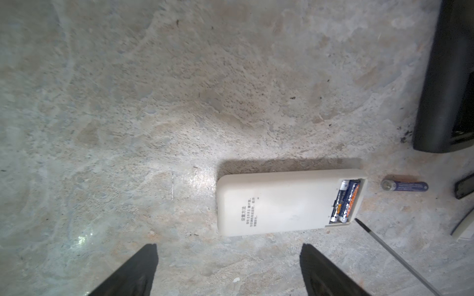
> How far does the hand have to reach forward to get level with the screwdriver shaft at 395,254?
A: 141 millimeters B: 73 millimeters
B
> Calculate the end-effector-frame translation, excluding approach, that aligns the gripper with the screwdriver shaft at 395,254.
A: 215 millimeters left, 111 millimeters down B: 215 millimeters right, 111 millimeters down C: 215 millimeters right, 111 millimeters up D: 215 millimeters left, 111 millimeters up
B
